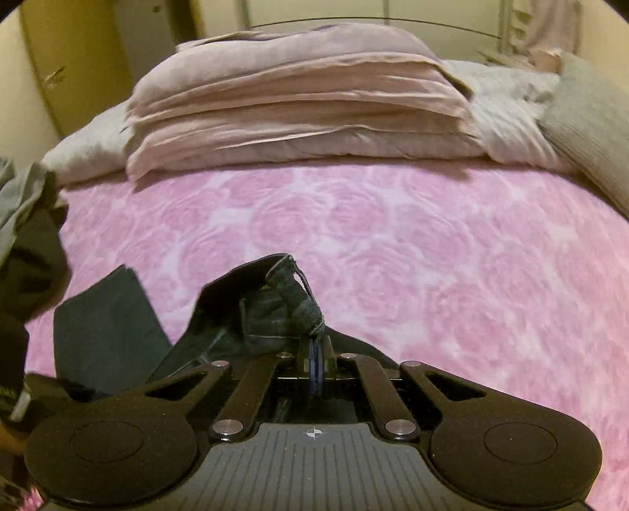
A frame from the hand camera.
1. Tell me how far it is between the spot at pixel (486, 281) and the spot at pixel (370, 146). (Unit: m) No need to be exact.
0.32 metres
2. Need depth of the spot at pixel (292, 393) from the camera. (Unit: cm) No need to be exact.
9 centimetres
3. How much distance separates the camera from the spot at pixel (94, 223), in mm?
574 millimetres
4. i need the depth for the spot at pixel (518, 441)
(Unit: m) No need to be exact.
0.04 metres
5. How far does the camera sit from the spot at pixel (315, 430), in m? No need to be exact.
0.06 metres
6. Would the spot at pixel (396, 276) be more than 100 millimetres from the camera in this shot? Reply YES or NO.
YES
